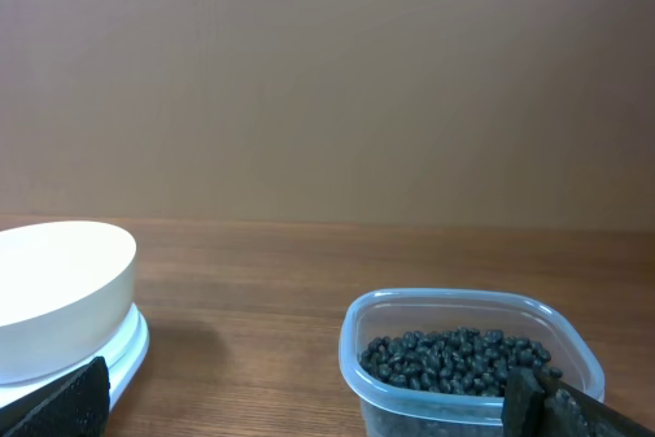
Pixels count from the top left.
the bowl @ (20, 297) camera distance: 0.378 m
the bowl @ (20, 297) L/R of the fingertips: left
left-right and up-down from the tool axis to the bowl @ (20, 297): left 0.268 m / down 0.139 m
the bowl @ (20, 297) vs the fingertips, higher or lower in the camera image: higher
